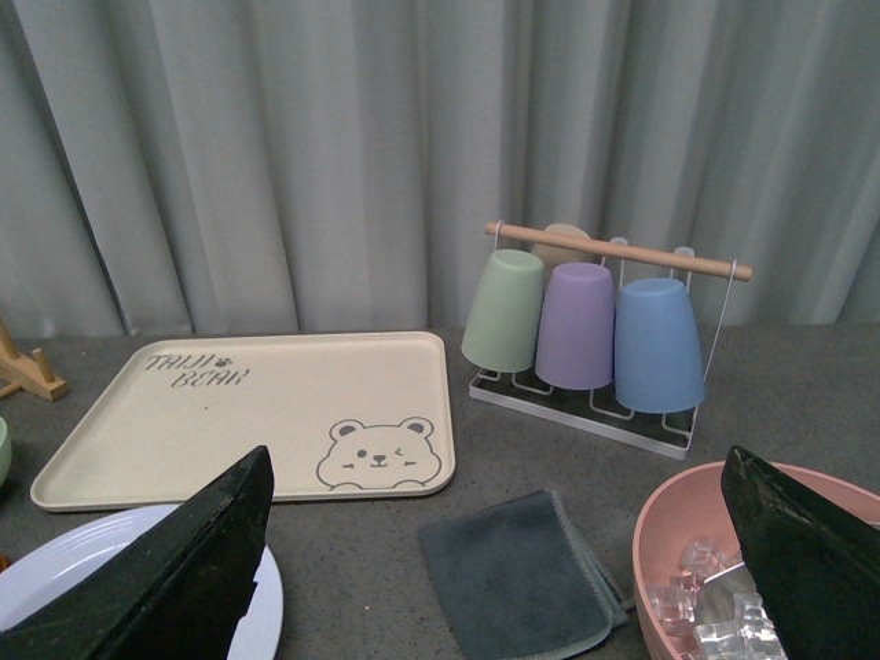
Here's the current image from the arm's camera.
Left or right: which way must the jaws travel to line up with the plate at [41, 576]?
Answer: Looks like left.
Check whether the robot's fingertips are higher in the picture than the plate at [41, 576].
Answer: Yes.
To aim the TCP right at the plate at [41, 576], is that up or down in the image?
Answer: That's a move down.
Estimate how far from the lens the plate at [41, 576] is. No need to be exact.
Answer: Approximately 0.40 m.
